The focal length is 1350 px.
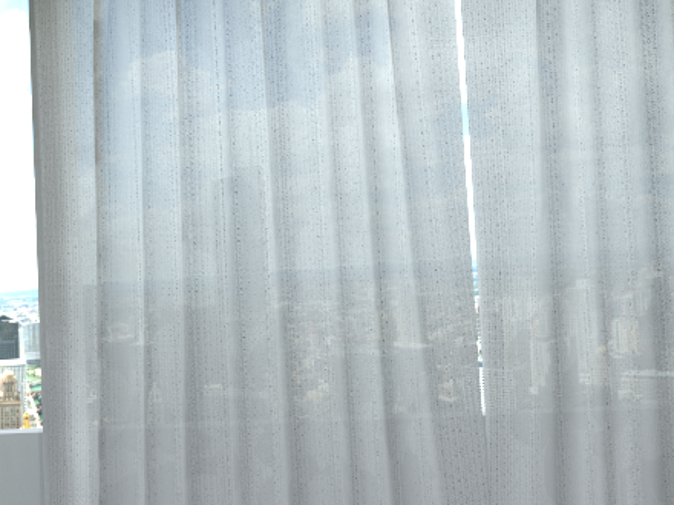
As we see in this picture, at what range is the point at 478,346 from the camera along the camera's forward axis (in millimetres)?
3337

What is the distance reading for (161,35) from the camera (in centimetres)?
343

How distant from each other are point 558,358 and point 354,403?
19.7 inches

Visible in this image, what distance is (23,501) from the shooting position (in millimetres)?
3605

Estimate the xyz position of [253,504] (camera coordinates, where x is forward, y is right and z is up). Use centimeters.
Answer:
(325, -20, -60)

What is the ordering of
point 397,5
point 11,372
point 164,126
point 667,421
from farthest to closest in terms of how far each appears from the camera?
point 11,372, point 164,126, point 397,5, point 667,421

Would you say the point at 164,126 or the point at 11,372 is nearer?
the point at 164,126

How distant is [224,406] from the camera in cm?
331

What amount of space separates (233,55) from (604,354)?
1.15 m

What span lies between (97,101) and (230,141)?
36 centimetres

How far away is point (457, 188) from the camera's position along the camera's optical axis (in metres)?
3.14

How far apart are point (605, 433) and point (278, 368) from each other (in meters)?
0.80

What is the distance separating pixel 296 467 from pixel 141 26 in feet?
3.81

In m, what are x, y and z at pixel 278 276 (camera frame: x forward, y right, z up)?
(3.24, -0.14, -0.06)

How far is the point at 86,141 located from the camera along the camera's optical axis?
3461 mm

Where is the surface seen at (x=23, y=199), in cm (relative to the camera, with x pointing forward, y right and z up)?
(366, -84, 14)

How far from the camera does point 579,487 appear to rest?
3.03m

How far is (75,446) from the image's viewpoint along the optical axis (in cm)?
341

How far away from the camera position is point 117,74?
3388mm

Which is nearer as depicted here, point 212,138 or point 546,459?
point 546,459

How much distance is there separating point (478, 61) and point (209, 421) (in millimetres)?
1077

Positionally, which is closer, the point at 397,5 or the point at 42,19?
the point at 397,5

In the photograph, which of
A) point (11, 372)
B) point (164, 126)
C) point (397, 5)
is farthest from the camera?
point (11, 372)
